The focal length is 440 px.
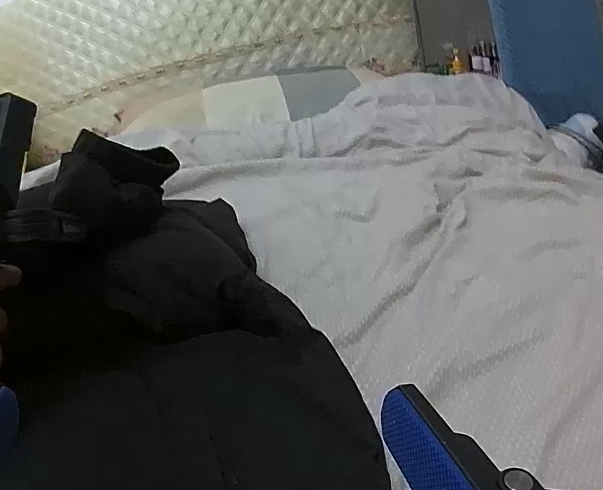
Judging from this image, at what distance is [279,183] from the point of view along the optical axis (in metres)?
0.61

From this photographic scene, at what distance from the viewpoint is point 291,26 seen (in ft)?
3.47

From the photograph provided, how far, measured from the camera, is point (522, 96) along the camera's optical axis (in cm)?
80.7

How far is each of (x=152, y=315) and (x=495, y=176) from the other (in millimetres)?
459

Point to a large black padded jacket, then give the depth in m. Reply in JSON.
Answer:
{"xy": [171, 469], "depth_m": 0.220}

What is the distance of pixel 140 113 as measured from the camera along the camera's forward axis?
94.6 cm

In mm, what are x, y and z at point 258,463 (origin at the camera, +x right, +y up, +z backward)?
(-19, -123, -225)

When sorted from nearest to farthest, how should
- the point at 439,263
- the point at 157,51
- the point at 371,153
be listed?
the point at 439,263 < the point at 371,153 < the point at 157,51

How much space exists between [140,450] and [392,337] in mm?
206

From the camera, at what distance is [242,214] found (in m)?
0.55

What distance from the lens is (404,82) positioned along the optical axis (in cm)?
80.1

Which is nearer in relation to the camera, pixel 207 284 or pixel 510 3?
pixel 207 284

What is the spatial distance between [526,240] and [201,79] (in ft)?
3.08

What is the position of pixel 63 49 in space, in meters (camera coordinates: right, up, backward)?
(-0.623, 0.555, -0.984)

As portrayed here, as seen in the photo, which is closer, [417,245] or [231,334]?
[231,334]

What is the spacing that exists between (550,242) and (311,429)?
329mm

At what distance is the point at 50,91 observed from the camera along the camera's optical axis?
1023 millimetres

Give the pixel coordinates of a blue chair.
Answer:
(547,29)

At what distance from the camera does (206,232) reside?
14.41 inches
